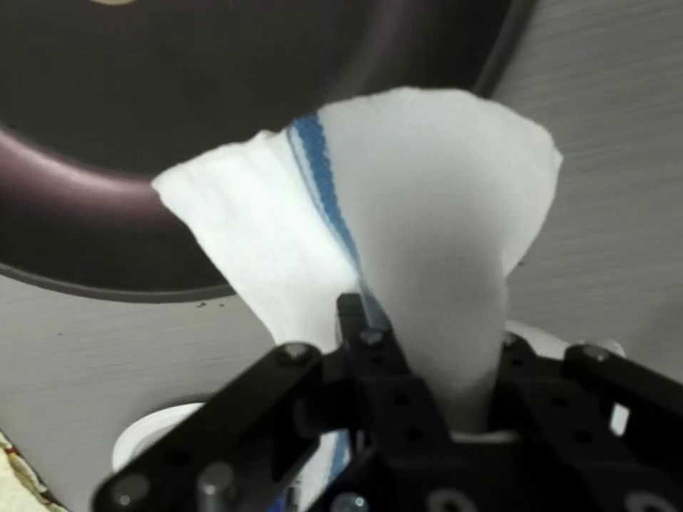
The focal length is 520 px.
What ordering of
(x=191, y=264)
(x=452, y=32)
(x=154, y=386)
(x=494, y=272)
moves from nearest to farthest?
(x=494, y=272), (x=452, y=32), (x=191, y=264), (x=154, y=386)

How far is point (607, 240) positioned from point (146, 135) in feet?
0.798

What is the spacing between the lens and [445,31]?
0.701ft

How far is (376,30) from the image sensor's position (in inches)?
8.72

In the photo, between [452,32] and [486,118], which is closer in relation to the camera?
[486,118]

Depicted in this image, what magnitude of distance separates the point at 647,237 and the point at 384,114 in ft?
0.670

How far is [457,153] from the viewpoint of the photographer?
0.445 feet

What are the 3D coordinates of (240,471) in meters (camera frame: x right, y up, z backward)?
(-0.017, -0.037, -0.089)

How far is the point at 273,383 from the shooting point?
107 mm

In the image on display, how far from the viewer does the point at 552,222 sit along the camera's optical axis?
279 mm

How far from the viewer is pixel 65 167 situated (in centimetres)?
26.4

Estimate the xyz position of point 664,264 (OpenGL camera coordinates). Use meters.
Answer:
(0.171, -0.004, -0.289)

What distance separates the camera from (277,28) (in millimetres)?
223

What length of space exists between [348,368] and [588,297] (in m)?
0.233

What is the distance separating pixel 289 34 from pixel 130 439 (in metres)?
0.348

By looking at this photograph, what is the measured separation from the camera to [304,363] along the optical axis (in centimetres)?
11.5

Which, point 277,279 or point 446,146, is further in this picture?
point 277,279

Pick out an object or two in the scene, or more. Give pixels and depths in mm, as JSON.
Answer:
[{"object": "blue-striped white cloth towel", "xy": [408, 206], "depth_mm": 134}]
